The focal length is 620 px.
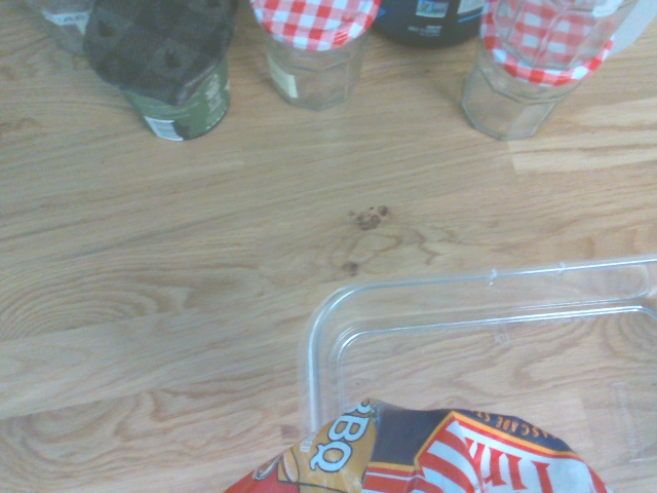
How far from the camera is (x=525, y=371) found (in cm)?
42.5

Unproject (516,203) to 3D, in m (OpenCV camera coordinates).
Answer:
(0.138, -0.027, 0.463)

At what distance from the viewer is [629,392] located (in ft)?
1.384

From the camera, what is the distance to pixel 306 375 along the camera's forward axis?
0.420 m

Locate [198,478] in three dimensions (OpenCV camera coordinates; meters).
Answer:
(-0.083, 0.151, 0.398)

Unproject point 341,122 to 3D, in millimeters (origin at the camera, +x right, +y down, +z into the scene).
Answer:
(9, -91, 480)

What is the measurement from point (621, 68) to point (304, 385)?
352 millimetres

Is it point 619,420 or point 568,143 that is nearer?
point 619,420

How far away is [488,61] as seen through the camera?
0.414 meters

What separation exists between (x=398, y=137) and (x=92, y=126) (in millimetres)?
231

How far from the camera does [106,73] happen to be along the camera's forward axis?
1.280 feet

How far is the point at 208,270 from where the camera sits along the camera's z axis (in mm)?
441

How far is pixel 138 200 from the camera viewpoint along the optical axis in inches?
17.93

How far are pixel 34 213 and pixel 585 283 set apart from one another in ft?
1.300

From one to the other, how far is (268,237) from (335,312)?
0.239 feet

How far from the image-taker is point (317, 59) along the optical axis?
0.415 m

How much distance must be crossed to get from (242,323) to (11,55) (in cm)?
28.1

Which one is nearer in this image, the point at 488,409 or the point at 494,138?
the point at 488,409

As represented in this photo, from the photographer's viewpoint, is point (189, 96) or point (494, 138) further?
point (494, 138)

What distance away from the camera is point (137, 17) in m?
0.400

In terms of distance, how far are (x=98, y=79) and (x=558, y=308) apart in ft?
1.257
